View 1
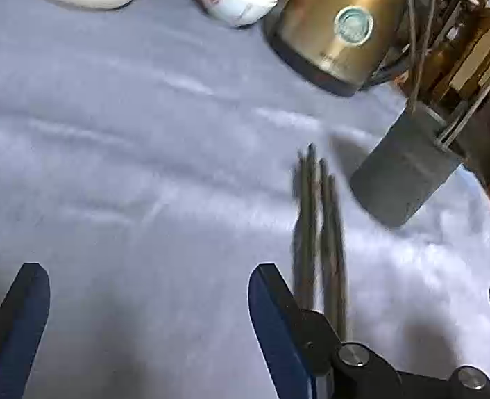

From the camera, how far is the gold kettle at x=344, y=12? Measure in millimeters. Approx. 499mm.
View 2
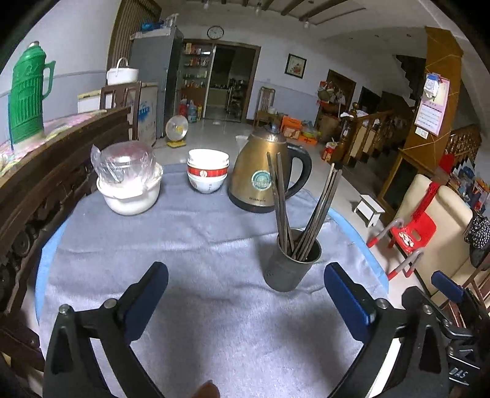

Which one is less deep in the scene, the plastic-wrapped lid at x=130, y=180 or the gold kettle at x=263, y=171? The plastic-wrapped lid.
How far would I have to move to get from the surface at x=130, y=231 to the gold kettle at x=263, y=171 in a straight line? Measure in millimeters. Approx. 361mm.
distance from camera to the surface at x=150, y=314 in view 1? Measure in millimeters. Approx. 219mm.
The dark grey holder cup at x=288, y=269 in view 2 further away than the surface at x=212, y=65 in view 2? No.
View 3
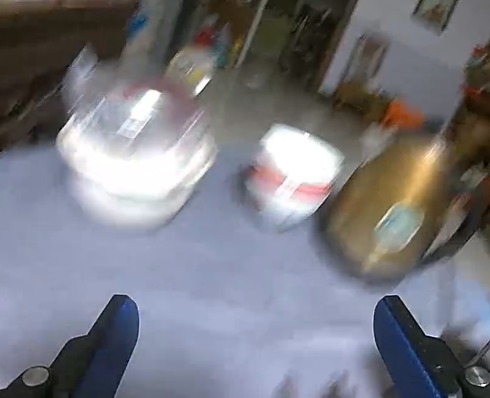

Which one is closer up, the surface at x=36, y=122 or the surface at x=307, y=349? The surface at x=307, y=349.
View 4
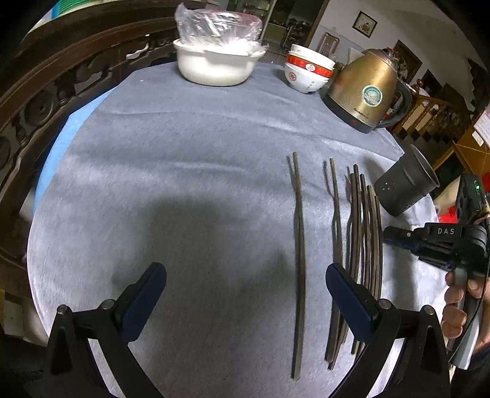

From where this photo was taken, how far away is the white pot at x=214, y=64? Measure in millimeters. Approx. 249mm.
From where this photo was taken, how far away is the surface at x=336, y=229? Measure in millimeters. Approx. 193mm.
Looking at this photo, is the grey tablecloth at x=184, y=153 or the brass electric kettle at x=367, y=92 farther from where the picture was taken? The brass electric kettle.
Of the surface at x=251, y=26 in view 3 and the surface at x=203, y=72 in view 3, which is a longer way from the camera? The surface at x=251, y=26 in view 3.
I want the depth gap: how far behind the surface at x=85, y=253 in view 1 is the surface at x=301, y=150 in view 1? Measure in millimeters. Approx. 193mm.
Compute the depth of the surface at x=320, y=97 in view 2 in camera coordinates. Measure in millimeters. Approx. 3888mm.
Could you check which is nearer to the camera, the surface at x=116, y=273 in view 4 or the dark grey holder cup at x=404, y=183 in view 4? The surface at x=116, y=273 in view 4.
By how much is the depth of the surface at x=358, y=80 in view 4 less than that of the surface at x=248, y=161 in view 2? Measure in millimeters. 202mm.
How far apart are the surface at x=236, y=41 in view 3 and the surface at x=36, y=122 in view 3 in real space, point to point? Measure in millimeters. Approx. 3920mm.
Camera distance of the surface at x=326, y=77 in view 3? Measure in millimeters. Approx. 4348mm.
